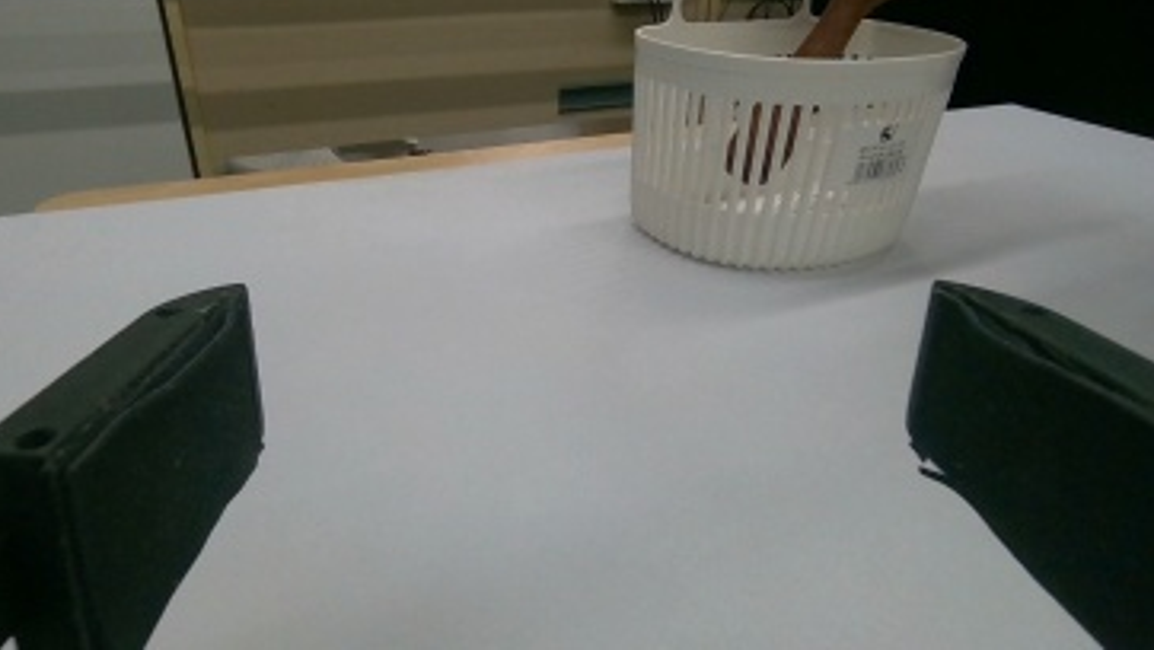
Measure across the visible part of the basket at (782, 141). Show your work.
Actual size: about 14.3 cm
Edge pixels: (637, 52), (926, 153)
Size in pixels = sqrt((926 - 637)^2 + (153 - 52)^2) = 306 px
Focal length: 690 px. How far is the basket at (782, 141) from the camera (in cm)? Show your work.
Distance = focal length * actual size / size in pixels = 690 * 14.3 / 306 = 32.2 cm
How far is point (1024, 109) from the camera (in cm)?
61.3
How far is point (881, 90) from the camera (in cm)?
29.1
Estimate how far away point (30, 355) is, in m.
0.270
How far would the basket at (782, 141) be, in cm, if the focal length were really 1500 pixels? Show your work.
Distance = focal length * actual size / size in pixels = 1500 * 14.3 / 306 = 70.1 cm
